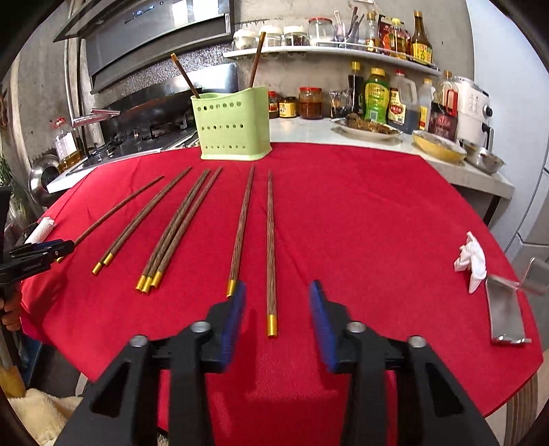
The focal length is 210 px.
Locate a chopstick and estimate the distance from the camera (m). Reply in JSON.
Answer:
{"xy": [271, 254], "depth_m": 0.188}

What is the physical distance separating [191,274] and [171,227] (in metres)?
0.079

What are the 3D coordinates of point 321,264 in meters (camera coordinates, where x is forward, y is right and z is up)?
(0.179, 0.038, -0.026)

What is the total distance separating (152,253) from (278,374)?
0.165 m

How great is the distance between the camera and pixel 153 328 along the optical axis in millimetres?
133

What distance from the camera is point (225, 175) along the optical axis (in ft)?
1.079

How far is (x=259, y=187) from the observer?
11.31 inches

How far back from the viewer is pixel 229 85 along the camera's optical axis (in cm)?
71.6

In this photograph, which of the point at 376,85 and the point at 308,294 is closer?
the point at 308,294

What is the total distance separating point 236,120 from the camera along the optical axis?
1.077 feet

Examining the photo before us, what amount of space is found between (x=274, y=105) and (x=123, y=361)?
2.807 ft

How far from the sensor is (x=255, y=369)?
0.114 meters

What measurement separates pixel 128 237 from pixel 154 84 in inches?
37.99

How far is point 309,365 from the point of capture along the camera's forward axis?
115mm

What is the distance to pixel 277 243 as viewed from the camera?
0.202 metres

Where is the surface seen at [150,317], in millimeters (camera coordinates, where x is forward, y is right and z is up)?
(140, -103, -68)

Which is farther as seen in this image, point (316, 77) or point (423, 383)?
point (316, 77)

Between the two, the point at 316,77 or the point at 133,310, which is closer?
the point at 133,310
